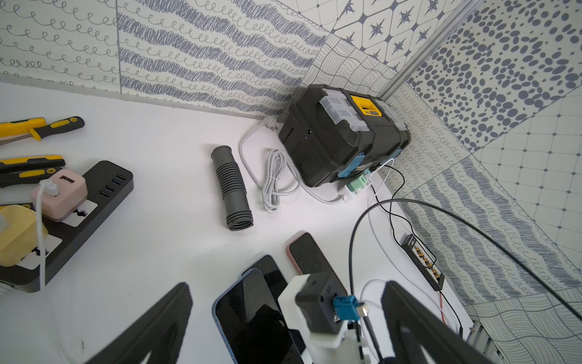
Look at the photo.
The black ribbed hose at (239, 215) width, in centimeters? Approx. 4.4cm.
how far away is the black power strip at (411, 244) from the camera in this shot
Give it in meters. Approx. 0.624m.
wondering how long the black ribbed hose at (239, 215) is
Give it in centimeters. Approx. 16.6cm.
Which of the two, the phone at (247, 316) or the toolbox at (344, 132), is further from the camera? The toolbox.
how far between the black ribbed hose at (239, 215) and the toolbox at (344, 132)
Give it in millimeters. Approx. 274mm.
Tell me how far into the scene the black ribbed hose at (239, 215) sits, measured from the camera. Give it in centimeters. Approx. 36.0cm.
